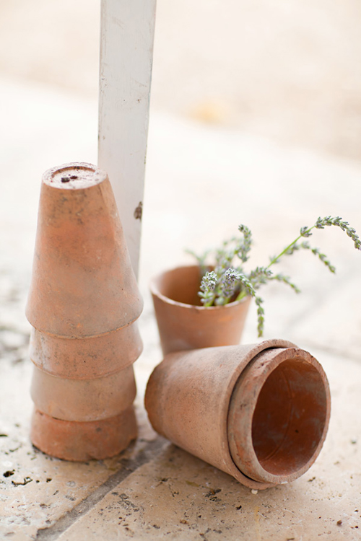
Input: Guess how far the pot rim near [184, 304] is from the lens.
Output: The depth is 0.659 meters.
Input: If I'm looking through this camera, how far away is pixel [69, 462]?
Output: About 0.629 meters from the camera.
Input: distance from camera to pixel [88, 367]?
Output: Close to 0.599 meters.
